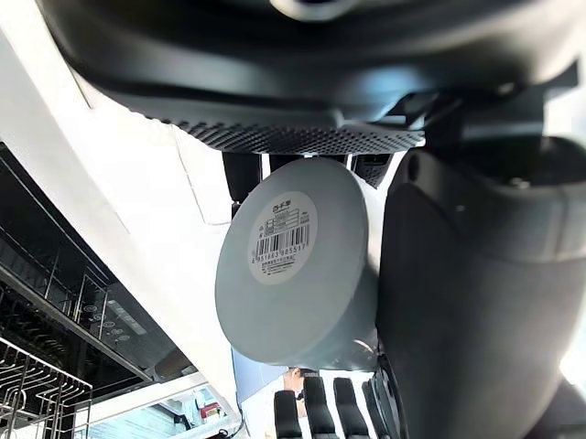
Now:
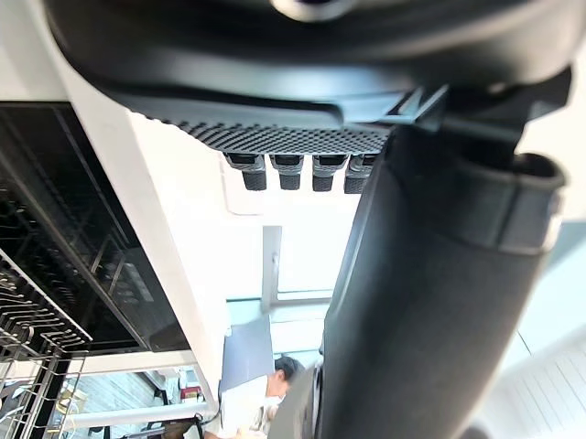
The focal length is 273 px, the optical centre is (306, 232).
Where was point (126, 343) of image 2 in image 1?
[129, 381]
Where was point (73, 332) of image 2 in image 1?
[70, 384]
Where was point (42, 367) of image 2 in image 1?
[46, 428]
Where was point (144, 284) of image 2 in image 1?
[132, 319]
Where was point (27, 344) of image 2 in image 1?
[23, 409]
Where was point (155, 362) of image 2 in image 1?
[165, 392]
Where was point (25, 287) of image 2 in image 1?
[5, 352]
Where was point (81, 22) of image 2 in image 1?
on the gripper
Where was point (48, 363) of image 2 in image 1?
[52, 422]
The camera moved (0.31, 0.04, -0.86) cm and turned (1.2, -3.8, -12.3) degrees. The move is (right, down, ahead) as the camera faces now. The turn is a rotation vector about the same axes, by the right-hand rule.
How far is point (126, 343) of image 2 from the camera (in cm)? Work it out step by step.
Same point in image 1: (129, 381)
Lens distortion: small
Without the rotation = (129, 381) rotated by (-1.2, 3.8, 12.3) degrees = (125, 344)
Disparity in x = 125 - 126 = -1 px, too small to triangulate
Estimated depth ≈ 59.6 cm
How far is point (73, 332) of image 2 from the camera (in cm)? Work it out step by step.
Same point in image 1: (70, 384)
Lens distortion: small
Without the rotation = (70, 384) rotated by (-1.2, 3.8, 12.3) degrees = (72, 333)
Disparity in x = 72 - 73 = -1 px, too small to triangulate
Estimated depth ≈ 53.8 cm
